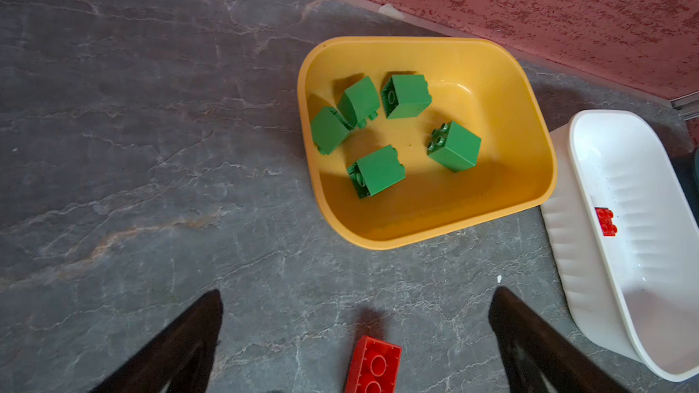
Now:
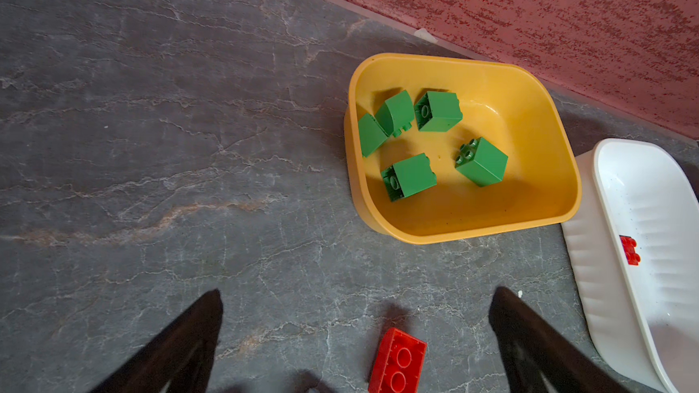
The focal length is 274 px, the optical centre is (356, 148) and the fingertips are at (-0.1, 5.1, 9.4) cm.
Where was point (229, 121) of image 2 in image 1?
[168, 129]
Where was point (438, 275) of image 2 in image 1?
[413, 271]
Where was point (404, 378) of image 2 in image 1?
[379, 387]
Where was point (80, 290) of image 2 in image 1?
out of view
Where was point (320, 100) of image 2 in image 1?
[275, 94]
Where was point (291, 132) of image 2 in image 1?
[243, 134]
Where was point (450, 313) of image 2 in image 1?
[427, 309]
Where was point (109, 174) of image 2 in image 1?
[23, 204]
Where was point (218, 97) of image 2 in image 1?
[153, 102]
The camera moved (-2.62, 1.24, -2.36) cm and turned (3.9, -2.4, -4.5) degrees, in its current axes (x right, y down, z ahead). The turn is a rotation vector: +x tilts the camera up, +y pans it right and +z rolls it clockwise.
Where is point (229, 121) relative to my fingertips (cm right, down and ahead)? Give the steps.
Match in image 1: (168, 129)
Lens distortion: small
With the camera's turn undone = (168, 129) rotated by (-3.9, 2.4, 4.5) degrees = (186, 134)
Parallax in x = 186 − 229 = -43 px
Pixels from centre = 186 − 356 = -170 px
Depth = (focal length × move right − pixels from centre × move ahead) ÷ parallax = (274 × (-2.62) − (-170) × (-2.36)) ÷ (-43) = (-717.88 − 401.2) ÷ (-43) = -1119.08 ÷ (-43) = 26.0 cm
Right of the camera ≈ -12.1 cm
Down from the camera ≈ -2.4 cm
From the fingertips = (right, down, depth) − fingertips = (-12.1, -2.4, 26.0) − (-0.1, 5.1, 9.4) = (-12.0, -7.5, 16.6) cm
Between the fingers? no
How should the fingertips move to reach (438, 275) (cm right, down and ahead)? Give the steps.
Match in image 1: (413, 271)
Lens distortion: small
With the camera's turn undone = (413, 271) rotated by (-3.9, 2.4, 4.5) degrees = (416, 300)
Parallax in y = 300 − 275 = 25 px
Pixels from centre = 300 − 148 = 152 px
Depth = (focal length × move down − pixels from centre × move ahead) ÷ parallax = (274 × 1.24 − 152 × (-2.36)) ÷ 25 = (339.76 − (-358.72)) ÷ 25 = 698.48 ÷ 25 = 27.9 cm
Right of the camera ≈ 8.4 cm
Down from the camera ≈ 12.2 cm
From the fingertips = (right, down, depth) − fingertips = (8.4, 12.2, 27.9) − (-0.1, 5.1, 9.4) = (8.5, 7.1, 18.5) cm
Between the fingers? no
